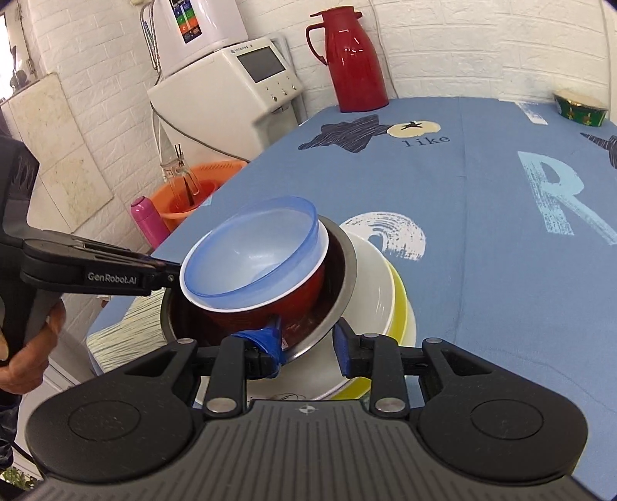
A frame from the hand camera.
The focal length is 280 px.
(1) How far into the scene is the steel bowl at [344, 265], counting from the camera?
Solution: 15.7 cm.
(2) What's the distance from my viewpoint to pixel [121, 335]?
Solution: 29.2 cm.
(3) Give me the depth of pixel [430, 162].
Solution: 38.3 cm.
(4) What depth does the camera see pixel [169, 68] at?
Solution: 70.5 cm.
